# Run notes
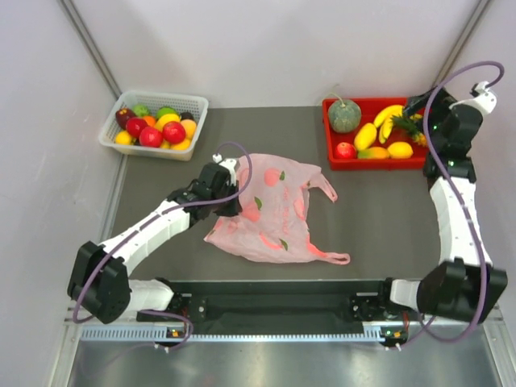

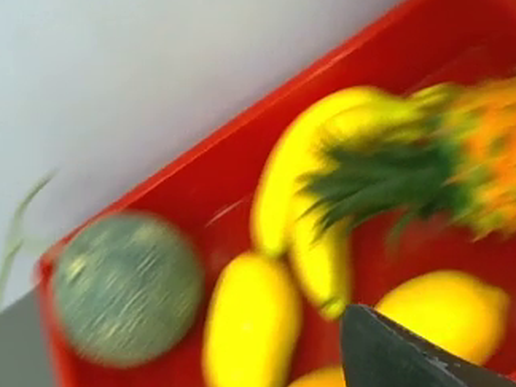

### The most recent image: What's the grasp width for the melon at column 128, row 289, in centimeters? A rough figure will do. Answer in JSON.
{"answer_cm": 12}

